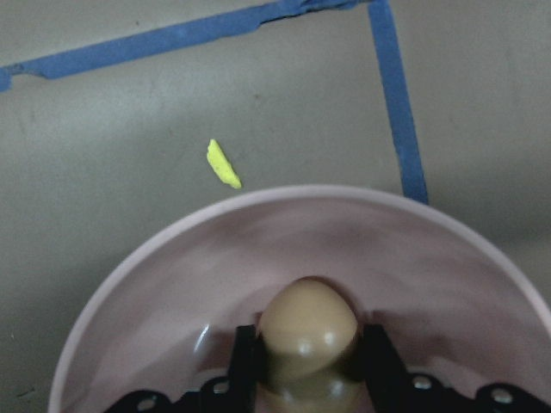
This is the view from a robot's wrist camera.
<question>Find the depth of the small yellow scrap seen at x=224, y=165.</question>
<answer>Close to 17.3cm.</answer>
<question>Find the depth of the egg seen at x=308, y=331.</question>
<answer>Close to 14.3cm.</answer>
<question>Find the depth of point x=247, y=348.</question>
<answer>Close to 13.7cm.</answer>
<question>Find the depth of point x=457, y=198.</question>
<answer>Close to 17.7cm.</answer>
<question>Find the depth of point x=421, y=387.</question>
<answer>Close to 10.9cm.</answer>
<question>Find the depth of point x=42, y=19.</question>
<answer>Close to 16.8cm.</answer>
